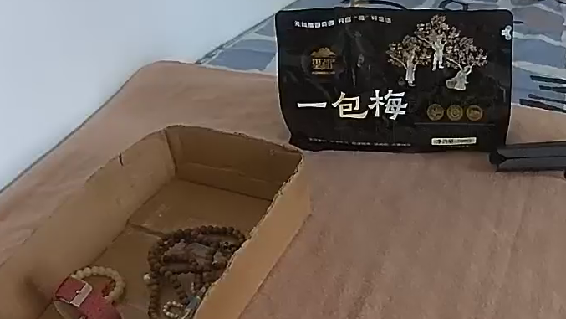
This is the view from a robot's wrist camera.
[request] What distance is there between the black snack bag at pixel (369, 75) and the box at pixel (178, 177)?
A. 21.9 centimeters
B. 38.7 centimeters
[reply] A. 21.9 centimeters
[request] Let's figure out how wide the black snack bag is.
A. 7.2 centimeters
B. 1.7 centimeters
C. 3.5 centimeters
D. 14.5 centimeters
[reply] D. 14.5 centimeters
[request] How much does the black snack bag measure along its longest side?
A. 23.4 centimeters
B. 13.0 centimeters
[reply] A. 23.4 centimeters
